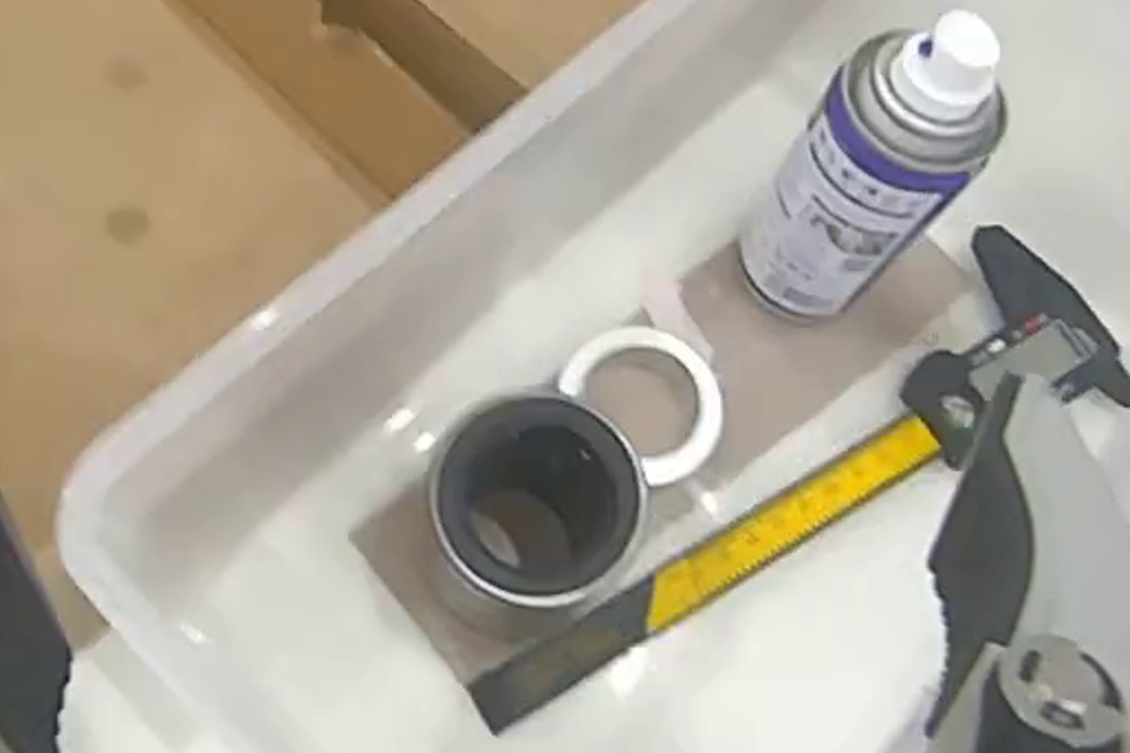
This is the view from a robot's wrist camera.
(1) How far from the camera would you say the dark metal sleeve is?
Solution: 27.1 cm
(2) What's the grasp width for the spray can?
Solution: 4.1 cm
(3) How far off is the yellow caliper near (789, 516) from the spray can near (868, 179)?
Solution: 10.2 cm
